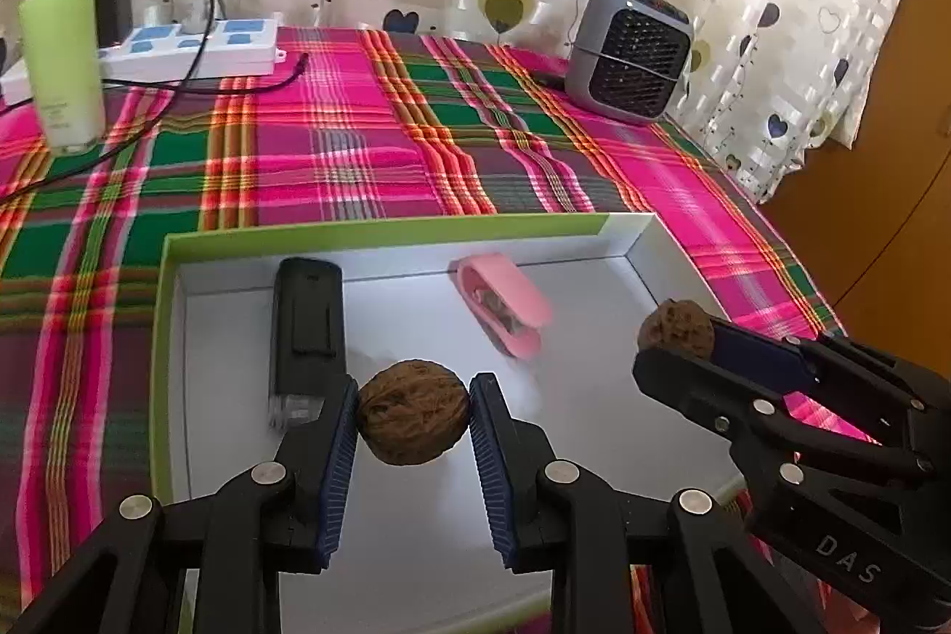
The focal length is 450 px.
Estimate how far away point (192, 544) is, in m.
0.062
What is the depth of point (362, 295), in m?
0.190
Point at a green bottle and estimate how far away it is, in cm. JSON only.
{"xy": [59, 89], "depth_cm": 18.2}
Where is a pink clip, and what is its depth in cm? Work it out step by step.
Position in the image: (495, 289)
Opposite edges: (467, 257), (540, 341)
Size in pixels = √((540 - 467)² + (341 - 257)²) = 111 px
Physical size ≈ 4.8 cm
Distance = focal length · physical size / size in pixels = 450 · 4.8 / 111 = 19.5 cm
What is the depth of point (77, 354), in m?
0.143
